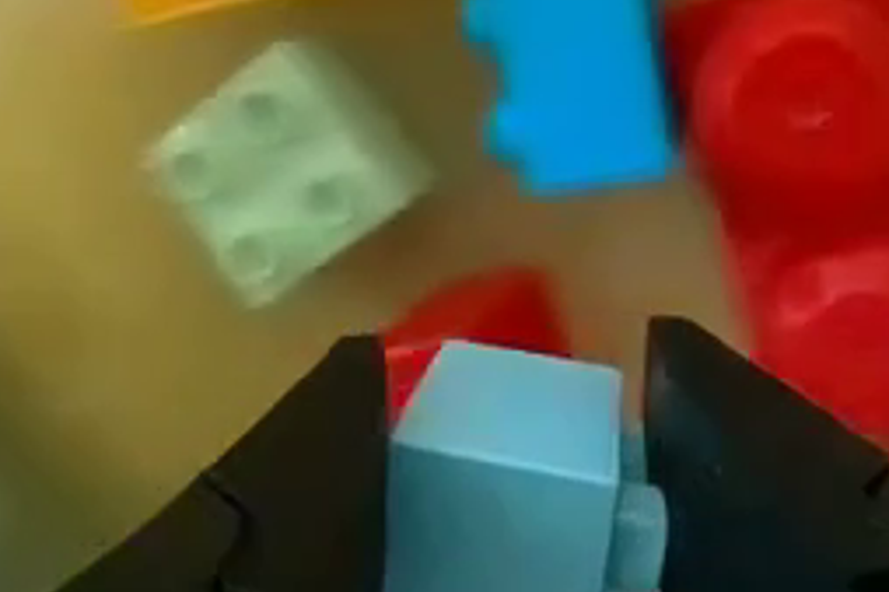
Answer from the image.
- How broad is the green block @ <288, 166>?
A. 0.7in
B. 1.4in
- B
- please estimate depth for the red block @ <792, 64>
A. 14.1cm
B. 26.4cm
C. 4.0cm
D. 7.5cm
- A
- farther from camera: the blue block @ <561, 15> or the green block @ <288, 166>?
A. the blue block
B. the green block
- B
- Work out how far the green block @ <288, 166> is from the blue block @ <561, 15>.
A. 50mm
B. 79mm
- A
